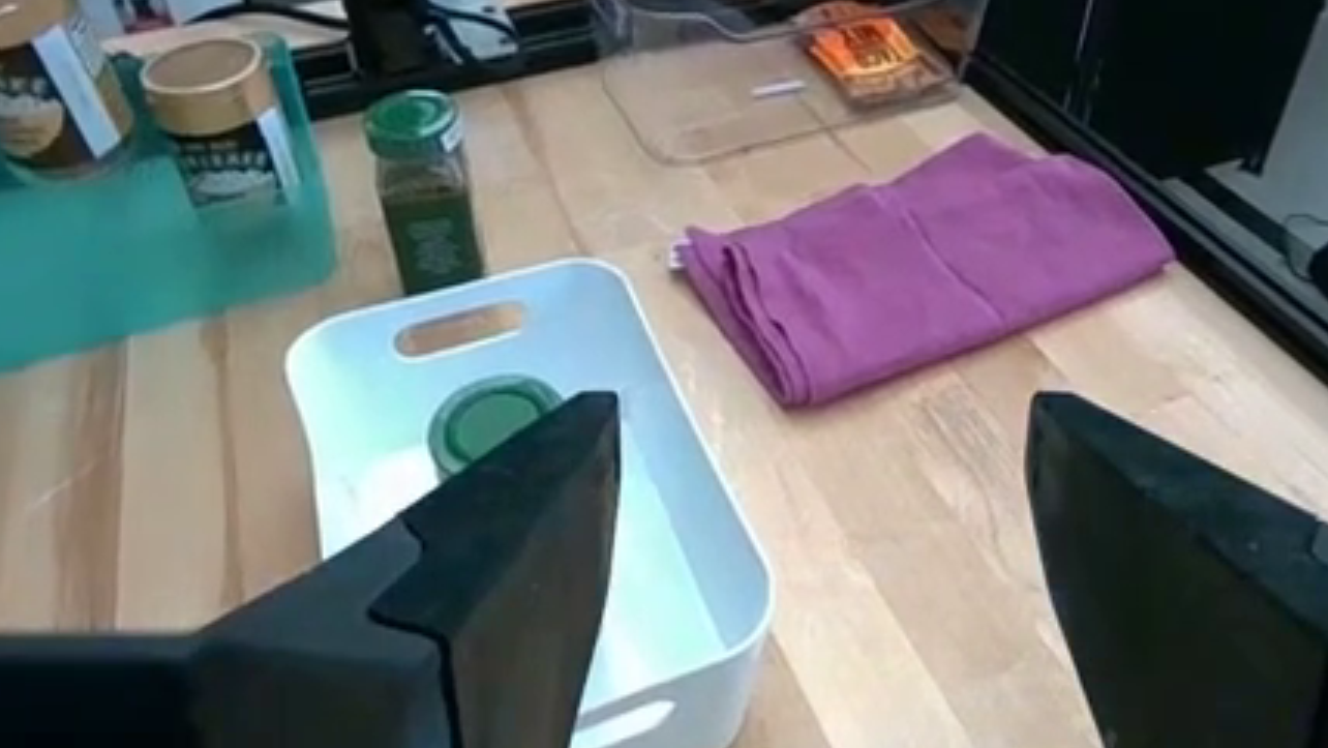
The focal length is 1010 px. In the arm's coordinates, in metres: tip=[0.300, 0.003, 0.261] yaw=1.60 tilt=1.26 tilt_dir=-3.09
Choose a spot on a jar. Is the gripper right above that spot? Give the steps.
Jar: at (4, 26)
Where the gripper would land: below the picture
Gap right in the picture ≈ -0.304 m
Gap up in the picture ≈ 0.291 m
Picture right, in the arm's axes = (cos(yaw), sin(yaw)) = (cos(1.60), sin(1.60)) = (-0.029, 1.000)
Picture up, in the arm's axes = (-sin(yaw), cos(yaw)) = (-1.000, -0.029)
Move = gap right × picture right + gap up × picture up = -0.304 × (-0.029, 1.000) + 0.291 × (-1.000, -0.029) = (-0.282, -0.312) m
Target = tip + move = (0.300, 0.003) + (-0.282, -0.312) = (0.018, -0.309) m
Length of the move = √((-0.282)² + (-0.312)²) = 0.421 m
Lined up (within 0.02 m)? 0.421 ≥ 0.02, so no
